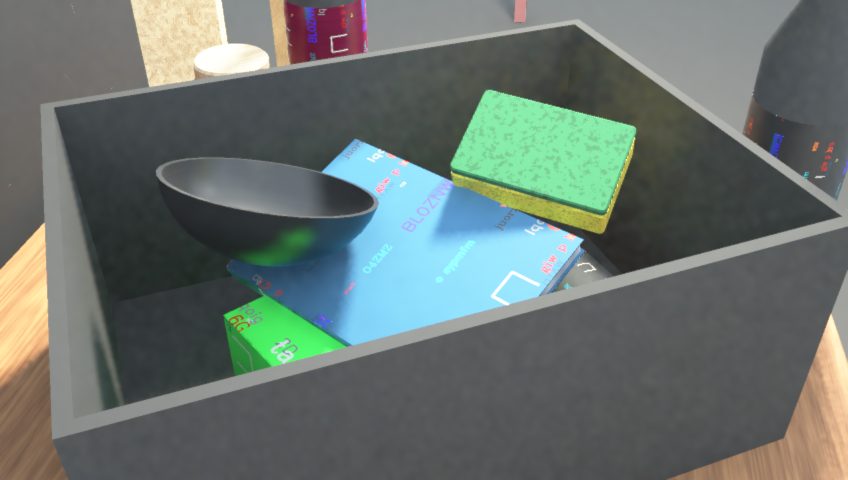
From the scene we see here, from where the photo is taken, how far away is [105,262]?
619 mm

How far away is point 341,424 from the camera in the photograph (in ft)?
1.23

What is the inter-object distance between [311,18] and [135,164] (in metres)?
0.24

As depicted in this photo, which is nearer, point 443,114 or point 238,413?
point 238,413

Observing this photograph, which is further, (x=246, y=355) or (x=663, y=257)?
(x=663, y=257)

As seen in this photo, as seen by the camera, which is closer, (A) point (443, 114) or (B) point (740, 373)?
(B) point (740, 373)

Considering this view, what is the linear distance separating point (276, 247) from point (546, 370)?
0.16m

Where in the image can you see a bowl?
(264, 195)

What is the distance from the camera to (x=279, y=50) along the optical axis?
2152mm

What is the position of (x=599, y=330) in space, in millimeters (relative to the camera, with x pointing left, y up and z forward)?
(-85, -44, 405)

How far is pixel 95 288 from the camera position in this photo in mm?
541

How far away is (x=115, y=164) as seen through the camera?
1.900ft

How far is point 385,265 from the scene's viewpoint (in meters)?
0.52

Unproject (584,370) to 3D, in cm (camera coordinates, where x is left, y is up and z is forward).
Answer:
(-8.0, -6.5, 41.9)

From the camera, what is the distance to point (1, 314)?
0.64 meters

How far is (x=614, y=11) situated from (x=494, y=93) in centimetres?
335.6

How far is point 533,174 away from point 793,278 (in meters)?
0.16

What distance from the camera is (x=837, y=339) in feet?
2.00
